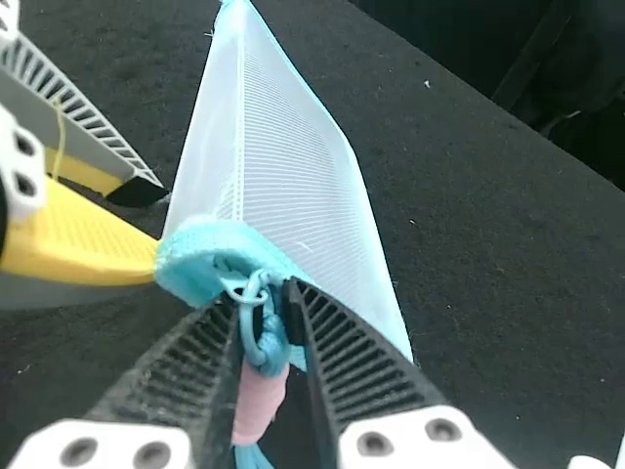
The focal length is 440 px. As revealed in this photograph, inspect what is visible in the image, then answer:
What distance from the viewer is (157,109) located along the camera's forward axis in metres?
0.302

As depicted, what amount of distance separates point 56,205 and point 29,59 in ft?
0.232

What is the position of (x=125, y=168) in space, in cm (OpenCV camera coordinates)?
(-8.4, -2.8, 18.9)

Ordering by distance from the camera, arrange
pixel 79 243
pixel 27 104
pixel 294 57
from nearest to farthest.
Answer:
pixel 79 243 → pixel 27 104 → pixel 294 57

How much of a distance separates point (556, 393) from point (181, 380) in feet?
0.740

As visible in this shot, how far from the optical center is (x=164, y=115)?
0.301 meters

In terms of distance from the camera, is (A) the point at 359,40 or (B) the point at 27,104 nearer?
(B) the point at 27,104

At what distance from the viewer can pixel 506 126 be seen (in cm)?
40.5

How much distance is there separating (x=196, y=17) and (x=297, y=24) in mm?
96

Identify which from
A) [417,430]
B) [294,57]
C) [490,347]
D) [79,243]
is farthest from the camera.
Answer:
[294,57]

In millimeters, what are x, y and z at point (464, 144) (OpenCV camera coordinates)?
(121, -76, 371)

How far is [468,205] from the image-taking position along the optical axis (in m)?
0.322

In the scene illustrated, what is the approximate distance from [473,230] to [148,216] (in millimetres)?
210

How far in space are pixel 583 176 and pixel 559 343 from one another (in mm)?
187

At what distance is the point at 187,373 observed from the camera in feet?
0.291

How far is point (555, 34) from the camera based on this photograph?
594 millimetres

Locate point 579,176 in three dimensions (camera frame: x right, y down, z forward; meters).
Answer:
(0.223, -0.050, 0.382)

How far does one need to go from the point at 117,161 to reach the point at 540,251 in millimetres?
272

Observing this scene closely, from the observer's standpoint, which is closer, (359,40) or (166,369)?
(166,369)

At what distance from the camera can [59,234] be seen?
10.0 cm

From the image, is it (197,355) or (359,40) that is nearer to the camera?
(197,355)

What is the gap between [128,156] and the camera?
19.5 cm

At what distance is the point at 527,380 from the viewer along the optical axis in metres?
0.241
